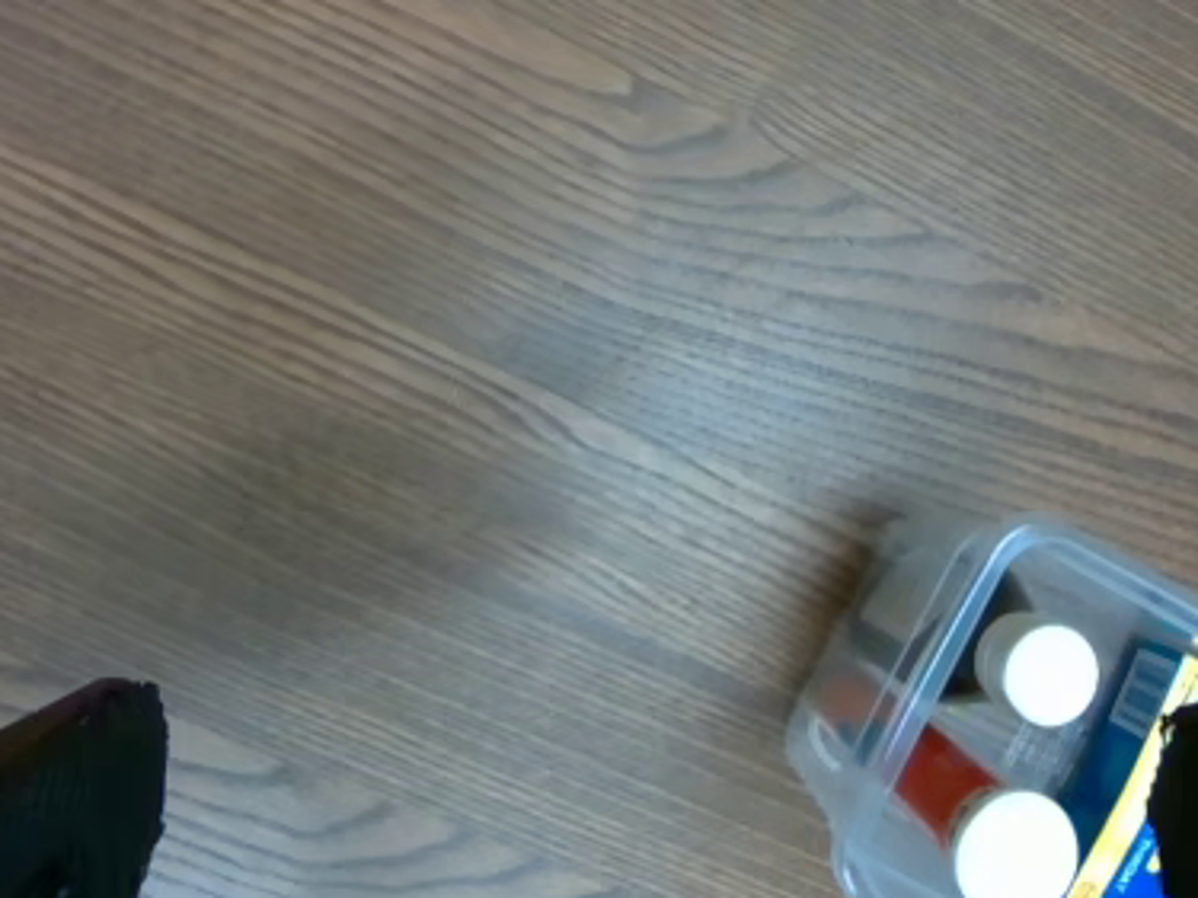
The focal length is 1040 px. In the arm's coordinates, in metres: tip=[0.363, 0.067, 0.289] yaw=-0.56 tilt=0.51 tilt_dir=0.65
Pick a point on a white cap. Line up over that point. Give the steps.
White cap: at (1017, 835)
Where the gripper would land: (501, 474)
Gap right in the image: about 0.130 m
Gap up in the image: about -0.085 m
Image right, in the arm's axes = (cos(yaw), sin(yaw)) = (cos(-0.56), sin(-0.56)) = (0.847, -0.531)
Image up, in the arm's axes = (-sin(yaw), cos(yaw)) = (0.531, 0.847)
Move = gap right * image right + gap up * image up = 0.130 * (0.847, -0.531) + (-0.085) * (0.531, 0.847) = (0.065, -0.141) m
Target = tip + move = (0.363, 0.067) + (0.065, -0.141) = (0.428, -0.074) m
Length of the move = sqrt(0.065^2 + (-0.141)^2) = 0.155 m
Already lined up (within 0.02 m)? 0.155 >= 0.02, so no
